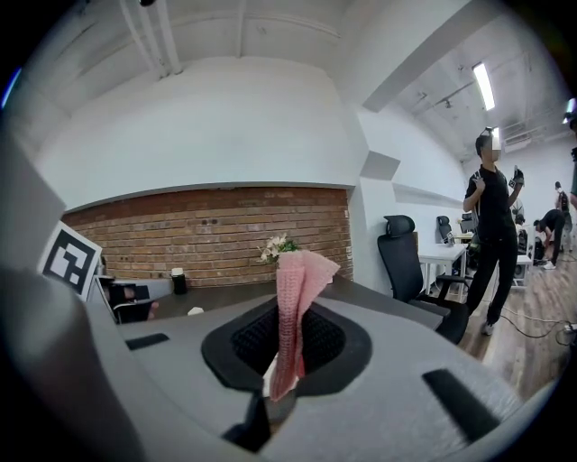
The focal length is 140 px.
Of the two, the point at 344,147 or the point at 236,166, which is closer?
the point at 236,166

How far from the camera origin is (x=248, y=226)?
3.015 feet

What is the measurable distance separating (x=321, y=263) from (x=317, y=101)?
1.548m

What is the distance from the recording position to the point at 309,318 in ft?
0.264

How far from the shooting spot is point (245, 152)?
2.656 ft

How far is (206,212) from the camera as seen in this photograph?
0.850m

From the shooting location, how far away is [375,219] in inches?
38.11

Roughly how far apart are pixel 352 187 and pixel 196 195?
1.191 m

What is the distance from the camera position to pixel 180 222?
798 millimetres

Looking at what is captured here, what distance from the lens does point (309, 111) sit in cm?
96.8

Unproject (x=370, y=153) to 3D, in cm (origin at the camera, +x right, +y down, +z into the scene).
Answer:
(58.1, -53.5, 83.5)

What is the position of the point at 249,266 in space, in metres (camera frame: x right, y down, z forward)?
(-0.284, 0.273, 0.897)

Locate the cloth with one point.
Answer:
[295, 307]

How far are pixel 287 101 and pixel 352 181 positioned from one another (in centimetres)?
89.4

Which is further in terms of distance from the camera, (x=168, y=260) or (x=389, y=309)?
(x=168, y=260)

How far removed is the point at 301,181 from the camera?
89.8 centimetres

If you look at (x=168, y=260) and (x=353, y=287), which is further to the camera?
(x=168, y=260)

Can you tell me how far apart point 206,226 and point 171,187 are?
35.1 cm
